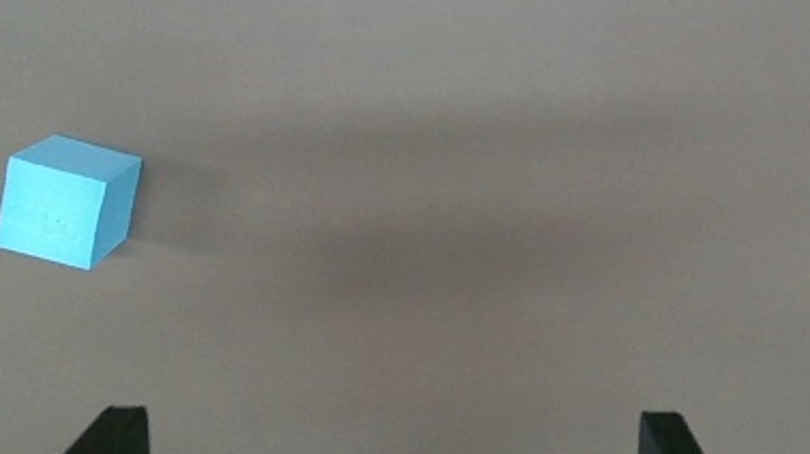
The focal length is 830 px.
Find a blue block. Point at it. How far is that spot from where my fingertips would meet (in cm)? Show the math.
Where the fingertips would meet: pixel (398, 428), depth ~ 16.4 cm
Blue block: pixel (69, 189), depth ~ 50.7 cm
Forward = object depth - fingertip depth = 50.7 - 16.4 = 34.3 cm
Right of the fingertips ~ -22.3 cm
Down from the fingertips ~ -1.6 cm
Total distance = sqrt(forward**2 + right**2 + down**2) = sqrt(34.3**2 + (-22.3)**2 + (-1.6)**2) = 40.9 cm
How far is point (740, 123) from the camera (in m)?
0.554
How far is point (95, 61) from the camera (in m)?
0.549
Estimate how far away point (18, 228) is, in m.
0.512
